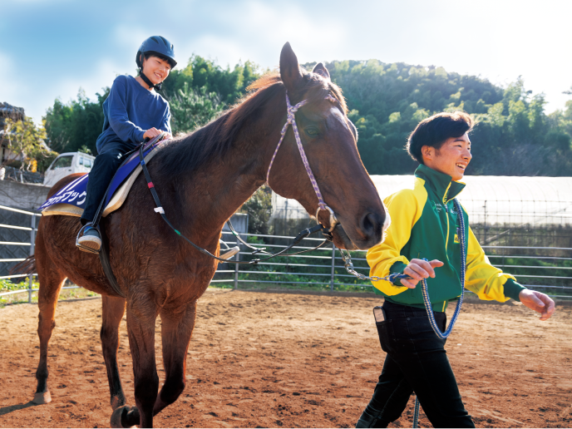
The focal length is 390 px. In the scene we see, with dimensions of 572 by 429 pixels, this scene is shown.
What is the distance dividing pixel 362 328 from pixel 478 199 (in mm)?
10820

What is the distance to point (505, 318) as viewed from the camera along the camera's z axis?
768 centimetres

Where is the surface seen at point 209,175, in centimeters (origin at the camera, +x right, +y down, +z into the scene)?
(-40, -20, 200)

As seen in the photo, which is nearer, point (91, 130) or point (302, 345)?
point (302, 345)

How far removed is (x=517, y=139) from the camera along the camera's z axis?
32.6 meters

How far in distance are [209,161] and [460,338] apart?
5.04 metres

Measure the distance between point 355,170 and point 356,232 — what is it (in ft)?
0.81

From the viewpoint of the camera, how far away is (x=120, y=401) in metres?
2.77

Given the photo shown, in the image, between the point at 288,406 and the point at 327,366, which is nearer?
the point at 288,406

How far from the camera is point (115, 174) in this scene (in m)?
2.26

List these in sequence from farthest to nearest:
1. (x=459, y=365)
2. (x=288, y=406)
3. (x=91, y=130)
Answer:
1. (x=91, y=130)
2. (x=459, y=365)
3. (x=288, y=406)

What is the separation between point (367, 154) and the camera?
30.4 meters

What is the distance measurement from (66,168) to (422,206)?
18.3 meters

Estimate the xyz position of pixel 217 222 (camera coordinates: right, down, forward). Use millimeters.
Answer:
(-358, 41, 2021)

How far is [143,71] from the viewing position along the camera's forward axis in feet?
8.47

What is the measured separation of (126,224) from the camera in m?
2.05

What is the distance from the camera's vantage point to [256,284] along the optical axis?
11722mm

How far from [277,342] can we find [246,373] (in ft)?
4.37

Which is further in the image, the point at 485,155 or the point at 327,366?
the point at 485,155

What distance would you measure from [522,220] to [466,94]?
3341cm

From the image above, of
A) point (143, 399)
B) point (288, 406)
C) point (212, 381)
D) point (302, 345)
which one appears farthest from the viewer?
point (302, 345)

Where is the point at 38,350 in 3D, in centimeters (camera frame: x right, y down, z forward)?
(-278, 152, 434)

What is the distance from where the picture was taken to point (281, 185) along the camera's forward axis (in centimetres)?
172
